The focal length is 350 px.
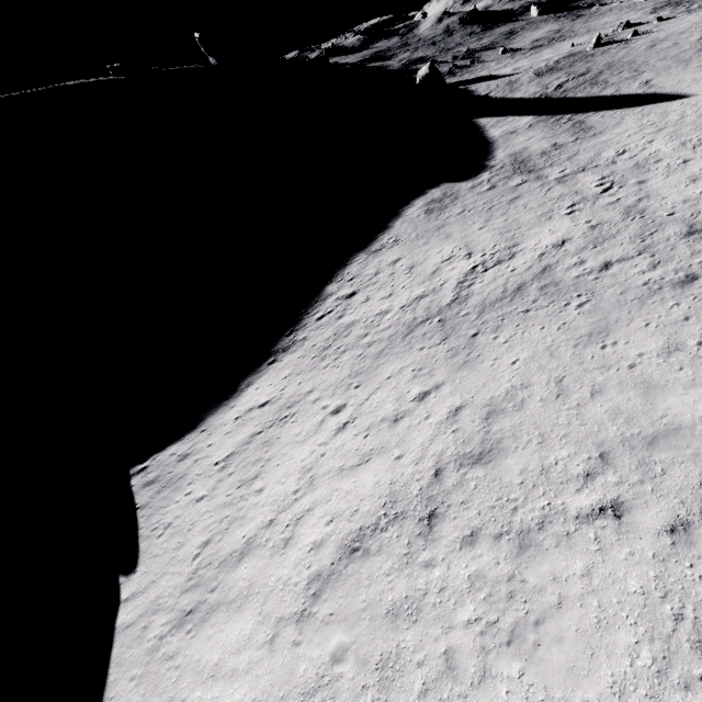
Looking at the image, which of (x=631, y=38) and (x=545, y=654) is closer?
(x=545, y=654)

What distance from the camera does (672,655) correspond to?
590 cm

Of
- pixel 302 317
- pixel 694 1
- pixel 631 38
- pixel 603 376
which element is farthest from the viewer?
pixel 694 1

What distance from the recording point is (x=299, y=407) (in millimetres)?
15125

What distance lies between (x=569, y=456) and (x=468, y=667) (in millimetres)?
5328

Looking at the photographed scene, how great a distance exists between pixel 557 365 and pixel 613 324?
2.69m

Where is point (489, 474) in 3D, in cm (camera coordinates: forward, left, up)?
(962, -380, -338)

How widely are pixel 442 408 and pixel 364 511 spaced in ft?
14.1

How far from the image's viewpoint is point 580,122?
31.4m

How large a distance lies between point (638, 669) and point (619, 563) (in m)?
1.70

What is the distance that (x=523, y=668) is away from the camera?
6469 millimetres

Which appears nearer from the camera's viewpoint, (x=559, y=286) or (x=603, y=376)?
(x=603, y=376)

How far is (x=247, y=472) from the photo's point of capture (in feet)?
43.4

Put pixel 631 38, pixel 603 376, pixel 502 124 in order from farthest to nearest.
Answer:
pixel 631 38 > pixel 502 124 > pixel 603 376

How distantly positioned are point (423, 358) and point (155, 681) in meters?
12.5

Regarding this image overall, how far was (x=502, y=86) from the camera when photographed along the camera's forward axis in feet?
150

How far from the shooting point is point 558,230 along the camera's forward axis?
18203 millimetres

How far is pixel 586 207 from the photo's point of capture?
1925cm

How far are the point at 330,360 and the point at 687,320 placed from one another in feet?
42.8

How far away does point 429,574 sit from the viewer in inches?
328

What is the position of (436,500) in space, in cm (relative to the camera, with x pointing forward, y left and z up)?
(965, -234, -412)

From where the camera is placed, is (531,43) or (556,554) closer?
(556,554)

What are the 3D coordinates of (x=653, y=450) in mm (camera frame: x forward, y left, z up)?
(8508, -7325, -2406)
